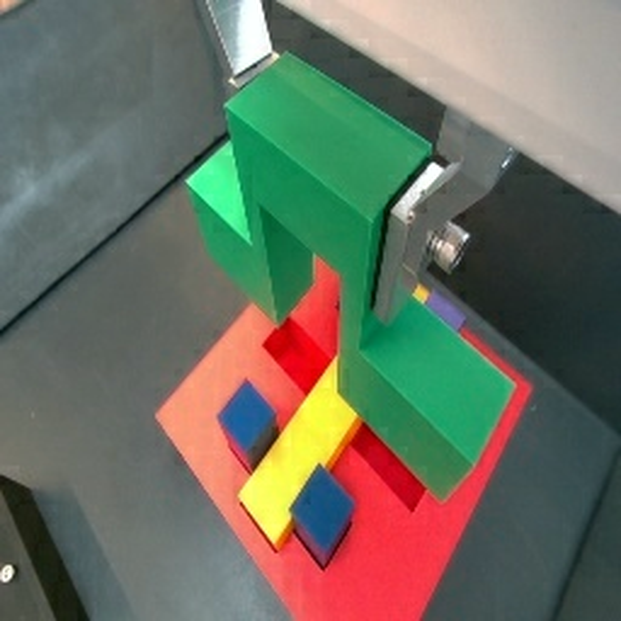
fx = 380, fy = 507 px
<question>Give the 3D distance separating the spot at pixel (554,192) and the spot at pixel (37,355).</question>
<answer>51.2 centimeters</answer>
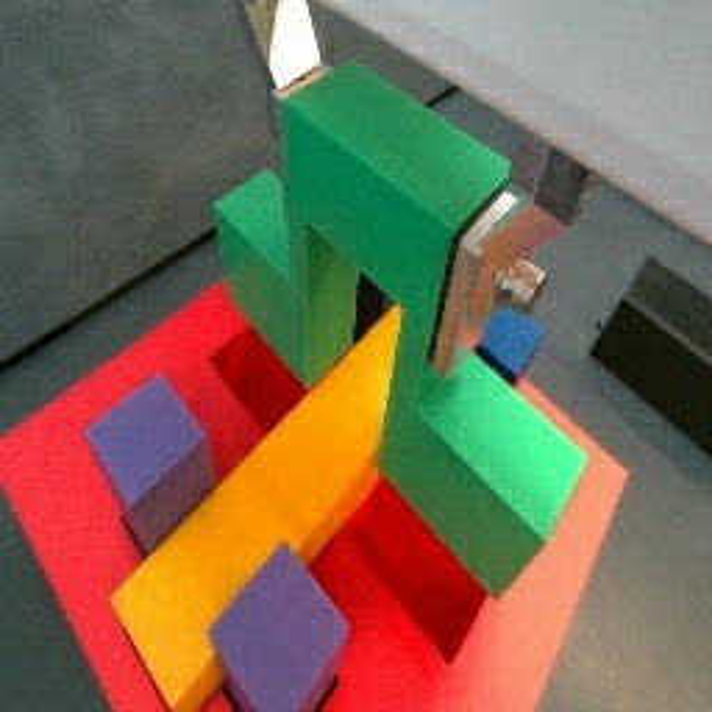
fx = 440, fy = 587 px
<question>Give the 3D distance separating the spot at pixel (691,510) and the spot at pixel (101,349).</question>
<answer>41.1 centimeters</answer>
